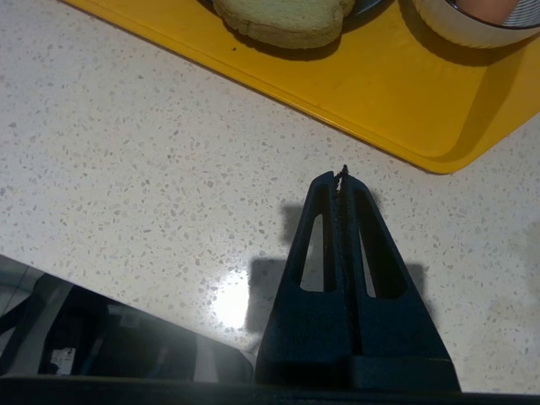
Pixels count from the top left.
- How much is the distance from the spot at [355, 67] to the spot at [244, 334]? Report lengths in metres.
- About 0.21 m
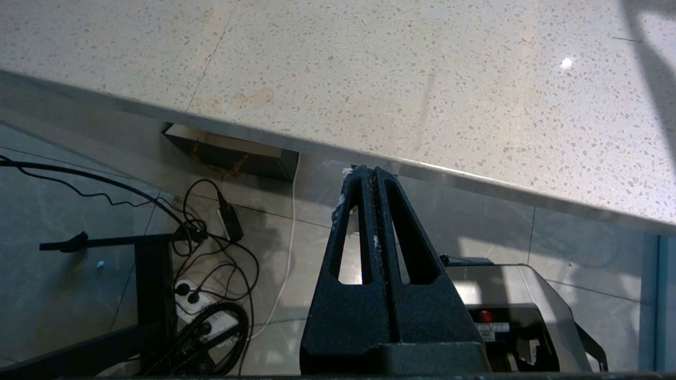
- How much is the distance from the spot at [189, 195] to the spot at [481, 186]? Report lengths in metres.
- About 1.02 m
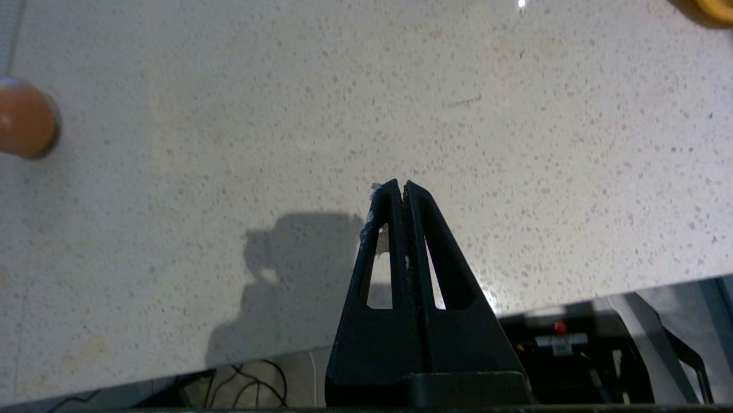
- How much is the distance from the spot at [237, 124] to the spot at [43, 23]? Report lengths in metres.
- About 0.18 m
